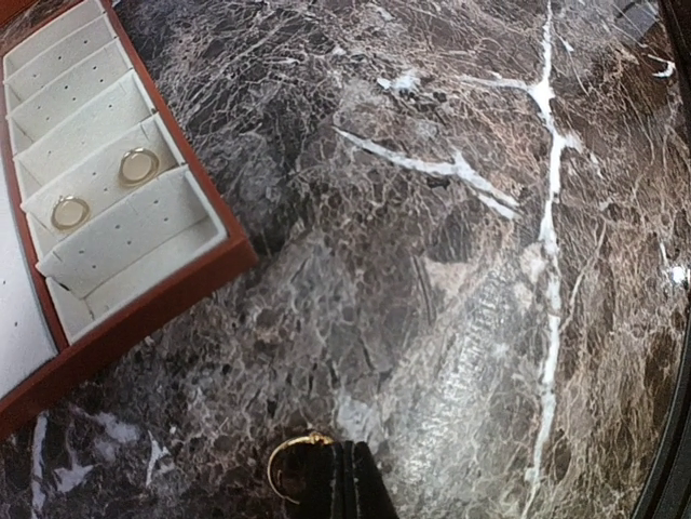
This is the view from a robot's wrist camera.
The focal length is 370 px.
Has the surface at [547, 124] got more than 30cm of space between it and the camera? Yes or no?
no
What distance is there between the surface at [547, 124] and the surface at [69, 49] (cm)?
Roughly 20.9cm in a straight line.
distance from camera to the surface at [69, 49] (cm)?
The surface at [69, 49] sits about 11.1cm away.
